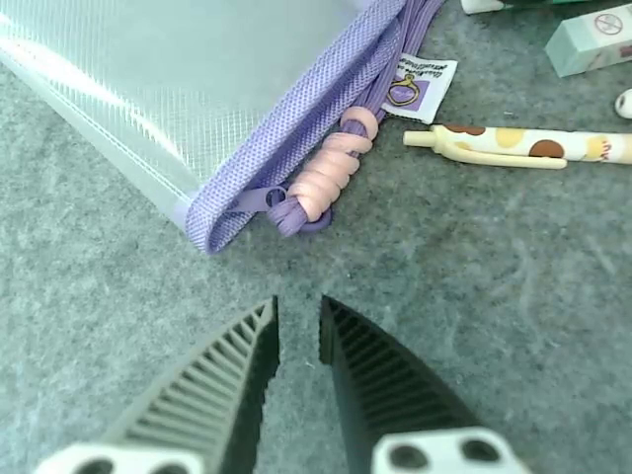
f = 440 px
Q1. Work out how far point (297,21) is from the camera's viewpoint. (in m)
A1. 0.193

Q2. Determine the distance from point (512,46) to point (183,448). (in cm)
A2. 18.9

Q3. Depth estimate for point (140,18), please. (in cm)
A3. 19.6

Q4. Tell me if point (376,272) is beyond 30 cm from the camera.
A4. no

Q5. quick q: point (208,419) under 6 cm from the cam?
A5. no

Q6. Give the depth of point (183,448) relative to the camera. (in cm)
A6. 7.6

